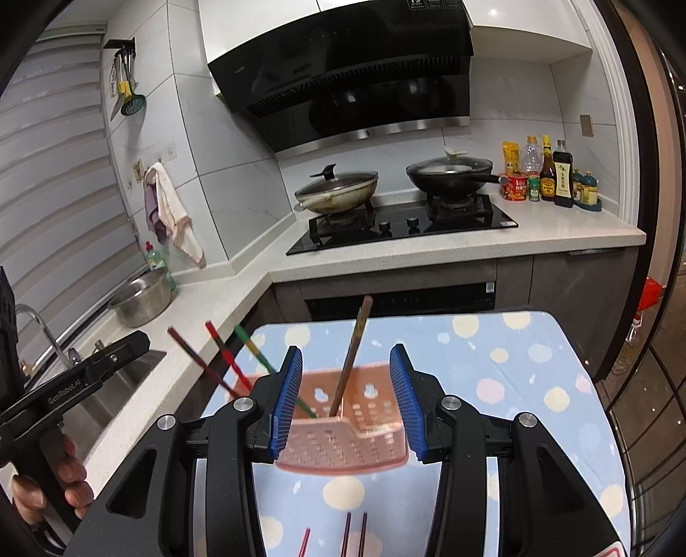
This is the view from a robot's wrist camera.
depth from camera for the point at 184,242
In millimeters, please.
Approximately 795 millimeters.
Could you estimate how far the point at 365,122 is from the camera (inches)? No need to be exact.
Approximately 37 inches.
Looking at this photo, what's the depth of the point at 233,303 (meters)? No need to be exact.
Around 0.66 meters.
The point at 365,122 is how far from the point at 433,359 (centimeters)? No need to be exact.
About 96 centimeters, straight-line.
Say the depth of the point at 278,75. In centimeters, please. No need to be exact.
Around 67 centimeters.
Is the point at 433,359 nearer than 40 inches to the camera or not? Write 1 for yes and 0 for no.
1
